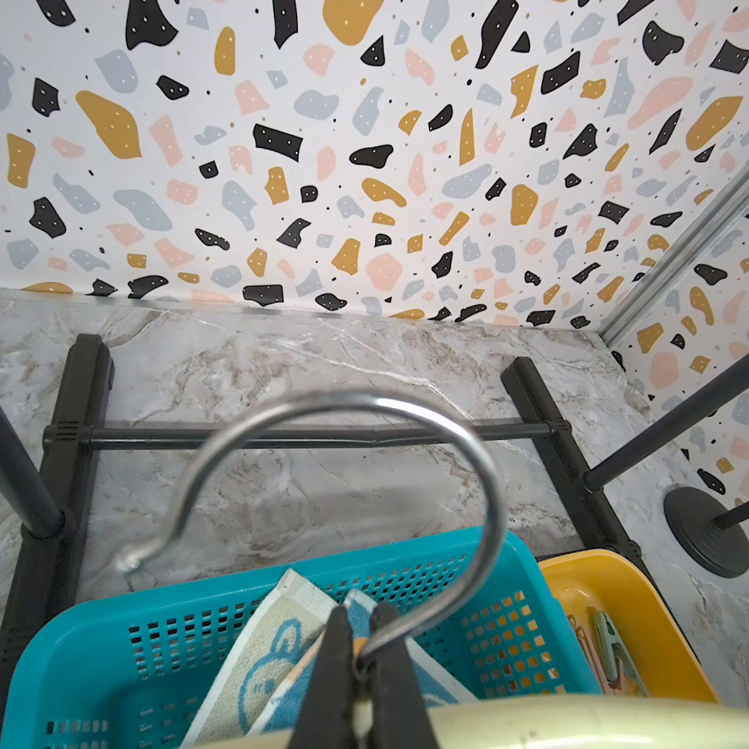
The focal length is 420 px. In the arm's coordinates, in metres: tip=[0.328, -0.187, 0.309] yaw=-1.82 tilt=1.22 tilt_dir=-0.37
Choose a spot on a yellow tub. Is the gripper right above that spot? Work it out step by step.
Yellow tub: pixel (626, 578)
Going straight down, the gripper lands at: (243, 730)
Gap right in the image ~ 0.356 m
Gap up in the image ~ 0.123 m
Image right, in the arm's axes = (cos(yaw), sin(yaw)) = (cos(-1.82), sin(-1.82)) = (-0.247, -0.969)
Image up, in the arm's axes = (-sin(yaw), cos(yaw)) = (0.969, -0.247)
Move = gap right * image right + gap up * image up = 0.356 * (-0.247, -0.969) + 0.123 * (0.969, -0.247) = (0.031, -0.375) m
Target = tip + move = (0.328, -0.187) + (0.031, -0.375) = (0.359, -0.562) m
Distance to move = sqrt(0.031**2 + (-0.375)**2) = 0.376 m
Lined up (within 0.02 m)? 0.376 >= 0.02, so no
